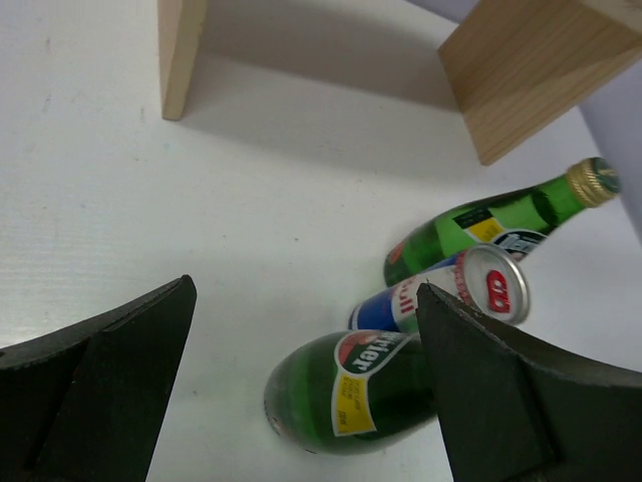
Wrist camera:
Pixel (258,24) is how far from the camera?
Roughly 0.420 m from the viewpoint.
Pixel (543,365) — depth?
Close to 0.073 m.
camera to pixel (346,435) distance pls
It's about 0.187 m away.
